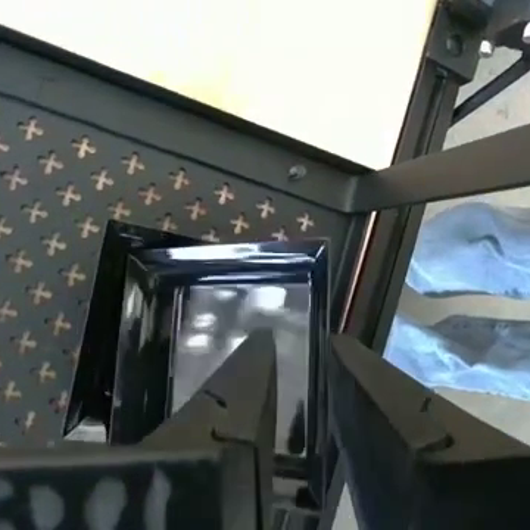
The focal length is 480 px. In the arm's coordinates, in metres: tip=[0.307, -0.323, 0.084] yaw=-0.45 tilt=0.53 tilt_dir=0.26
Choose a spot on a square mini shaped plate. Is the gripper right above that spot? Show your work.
Square mini shaped plate: pixel (203, 292)
Spot straight below the gripper: (232, 325)
Gap right in the picture ≈ -0.009 m
Gap up in the picture ≈ 0.011 m
Picture right, in the arm's axes = (cos(yaw), sin(yaw)) = (cos(-0.45), sin(-0.45)) = (0.900, -0.435)
Picture up, in the arm's axes = (-sin(yaw), cos(yaw)) = (0.435, 0.900)
Move = gap right · picture right + gap up · picture up = -0.009 · (0.900, -0.435) + 0.011 · (0.435, 0.900) = (-0.003, 0.014) m
Target = tip + move = (0.307, -0.323) + (-0.003, 0.014) = (0.304, -0.309) m
Distance to move = √((-0.003)² + 0.014²) = 0.014 m
Lined up (within 0.02 m)? 0.014 < 0.02, so yes
